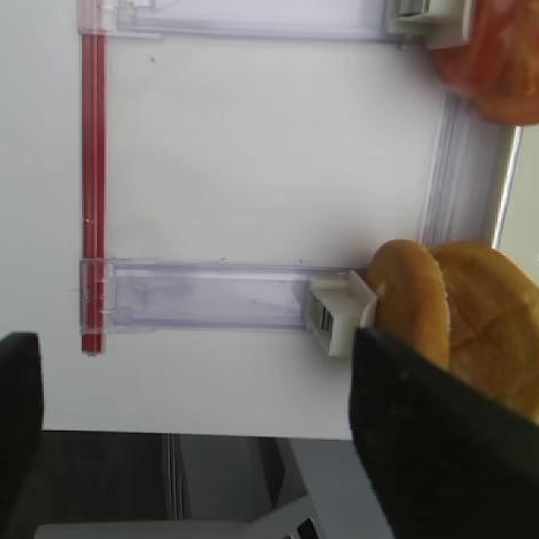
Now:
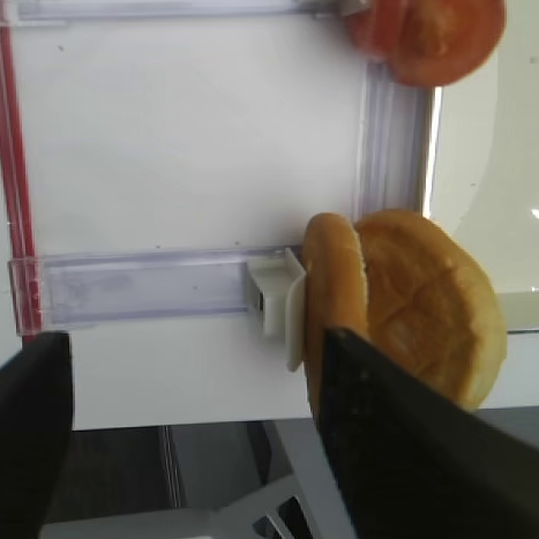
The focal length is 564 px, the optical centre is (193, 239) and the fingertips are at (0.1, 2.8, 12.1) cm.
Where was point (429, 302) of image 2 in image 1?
[501, 336]
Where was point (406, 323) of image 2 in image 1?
[473, 355]
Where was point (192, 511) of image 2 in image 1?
[223, 522]
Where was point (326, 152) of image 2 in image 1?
[397, 181]
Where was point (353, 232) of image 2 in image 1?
[434, 261]
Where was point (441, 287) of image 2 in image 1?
[516, 322]
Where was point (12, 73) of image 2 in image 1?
[103, 78]
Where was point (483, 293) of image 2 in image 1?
out of view
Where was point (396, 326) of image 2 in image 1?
[461, 356]
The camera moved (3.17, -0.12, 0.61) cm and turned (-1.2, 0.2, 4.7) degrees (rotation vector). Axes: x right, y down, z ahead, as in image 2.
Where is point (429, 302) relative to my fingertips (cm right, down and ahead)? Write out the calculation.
Same point in image 1: (501, 336)
Lens distortion: small
Corrected for the turn = (501, 336) rotated by (1.2, -0.2, -4.7) degrees = (504, 298)
Parallax in x = 504 - 429 = 75 px
Pixels from centre = 504 - 193 = 311 px
Depth = (focal length * move right - pixels from centre * move ahead) / parallax = (564 * 3.17 - 311 * 0.61) / 75 = (1787.88 - 189.71) / 75 = 1598.17 / 75 = 21.3 cm
Right of the camera = (x - centre x) * depth / focal length = (429 - 193) * 21.3 / 564 = 8.9 cm
Down from the camera = (y - centre y) * depth / focal length = (302 - 239) * 21.3 / 564 = 2.4 cm
From the fingertips = (right, down, depth) - fingertips = (8.9, 2.4, 21.3) - (0.1, 2.8, 12.1) = (8.8, -0.4, 9.2) cm
Between the fingers? no
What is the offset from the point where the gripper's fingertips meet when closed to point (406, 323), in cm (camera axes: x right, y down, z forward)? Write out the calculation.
Same point in image 1: (473, 355)
Lens distortion: small
Corrected for the turn = (473, 355) rotated by (1.2, -0.2, -4.7) degrees = (478, 319)
Parallax in x = 478 - 406 = 72 px
Pixels from centre = 478 - 193 = 285 px
Depth = (focal length * move right - pixels from centre * move ahead) / parallax = (564 * 3.17 - 285 * 0.61) / 72 = (1787.88 - 173.85) / 72 = 1614.03 / 72 = 22.4 cm
Right of the camera = (x - centre x) * depth / focal length = (406 - 193) * 22.4 / 564 = 8.5 cm
Down from the camera = (y - centre y) * depth / focal length = (323 - 239) * 22.4 / 564 = 3.3 cm
From the fingertips = (right, down, depth) - fingertips = (8.5, 3.3, 22.4) - (0.1, 2.8, 12.1) = (8.4, 0.5, 10.3) cm
Between the fingers? no
